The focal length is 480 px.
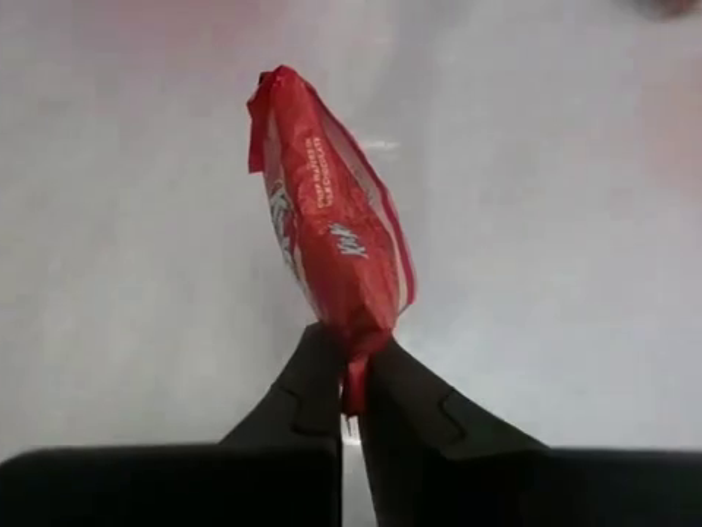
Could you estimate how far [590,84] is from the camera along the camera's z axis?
0.828 ft

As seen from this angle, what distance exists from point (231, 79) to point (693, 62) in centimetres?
24.5

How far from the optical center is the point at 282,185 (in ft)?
0.343

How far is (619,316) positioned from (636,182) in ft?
0.231

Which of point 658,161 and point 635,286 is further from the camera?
point 658,161

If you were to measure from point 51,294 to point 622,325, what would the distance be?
0.721ft

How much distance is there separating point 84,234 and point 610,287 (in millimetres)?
213

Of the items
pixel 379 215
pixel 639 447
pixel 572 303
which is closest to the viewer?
pixel 379 215

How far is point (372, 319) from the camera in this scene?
0.291 feet

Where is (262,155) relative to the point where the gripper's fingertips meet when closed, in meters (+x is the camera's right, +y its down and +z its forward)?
(-0.022, -0.046, 0.007)

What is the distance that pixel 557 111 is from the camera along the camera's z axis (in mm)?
241

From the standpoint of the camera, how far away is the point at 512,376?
180mm

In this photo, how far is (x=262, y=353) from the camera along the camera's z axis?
0.169 m

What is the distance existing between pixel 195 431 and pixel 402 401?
108mm

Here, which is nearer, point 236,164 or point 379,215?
point 379,215

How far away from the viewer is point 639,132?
24.3cm

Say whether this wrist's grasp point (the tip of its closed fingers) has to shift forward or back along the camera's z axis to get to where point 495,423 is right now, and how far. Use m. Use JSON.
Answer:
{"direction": "back", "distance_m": 0.043}

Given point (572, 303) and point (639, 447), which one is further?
point (572, 303)

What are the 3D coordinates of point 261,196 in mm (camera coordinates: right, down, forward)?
(-38, -28, 196)

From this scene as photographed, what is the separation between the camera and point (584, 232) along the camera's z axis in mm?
213

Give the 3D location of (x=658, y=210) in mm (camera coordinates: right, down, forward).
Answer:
(137, -24, 224)

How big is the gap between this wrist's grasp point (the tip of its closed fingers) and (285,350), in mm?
67

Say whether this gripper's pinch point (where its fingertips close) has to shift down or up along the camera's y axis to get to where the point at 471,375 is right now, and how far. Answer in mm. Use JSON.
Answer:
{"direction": "down", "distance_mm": 22}

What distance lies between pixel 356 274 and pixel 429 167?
0.447 ft

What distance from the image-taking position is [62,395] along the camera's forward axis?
152 millimetres

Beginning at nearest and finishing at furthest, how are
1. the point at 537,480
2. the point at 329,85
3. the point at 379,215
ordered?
the point at 537,480 < the point at 379,215 < the point at 329,85

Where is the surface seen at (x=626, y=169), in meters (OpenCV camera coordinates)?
(0.127, -0.044, 0.231)
